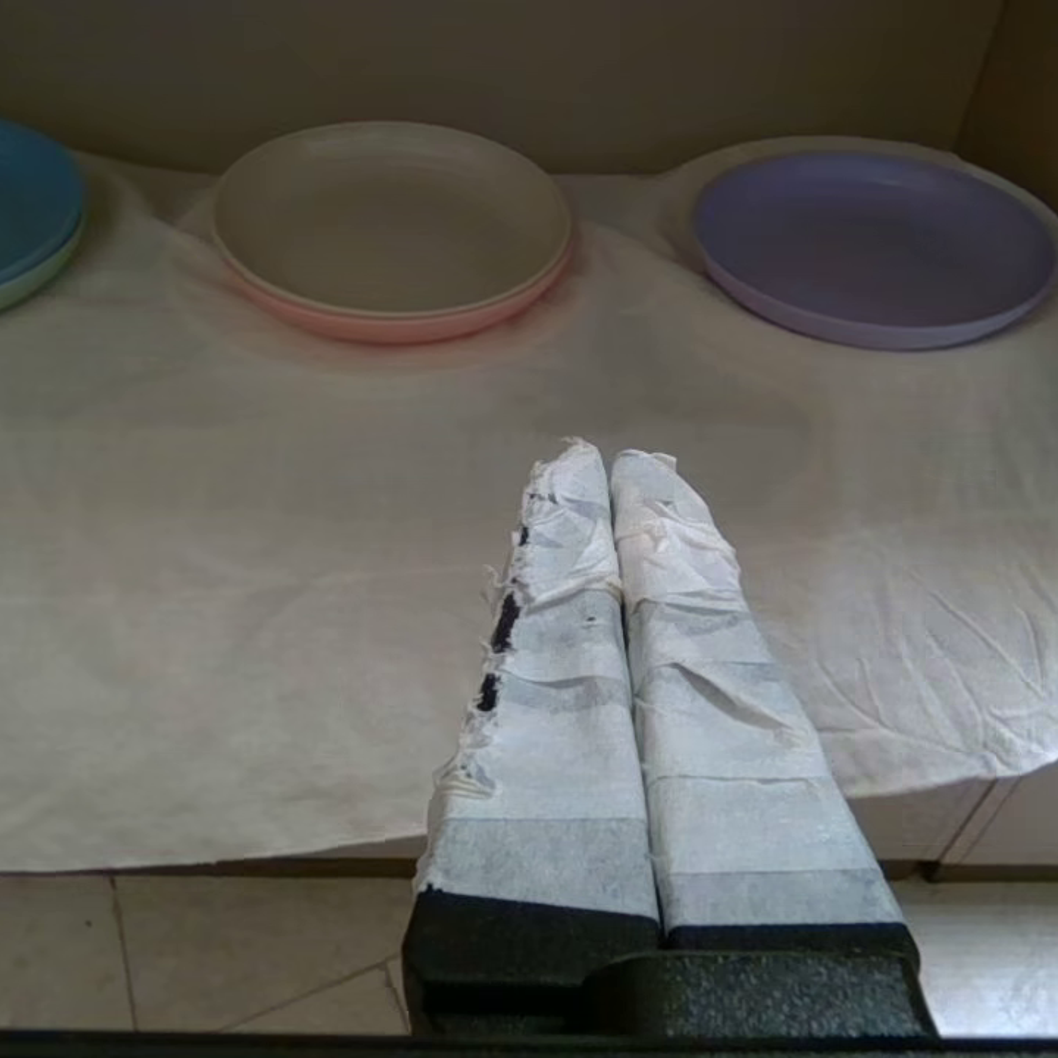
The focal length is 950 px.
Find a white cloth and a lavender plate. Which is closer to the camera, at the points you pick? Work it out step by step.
White cloth: pixel (52, 612), depth ~ 43.5 cm
Lavender plate: pixel (869, 247), depth ~ 56.0 cm
Depths: 43.5 < 56.0
Closer: white cloth
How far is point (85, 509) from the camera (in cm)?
44.6
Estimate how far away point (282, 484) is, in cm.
45.5
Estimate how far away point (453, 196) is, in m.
0.587
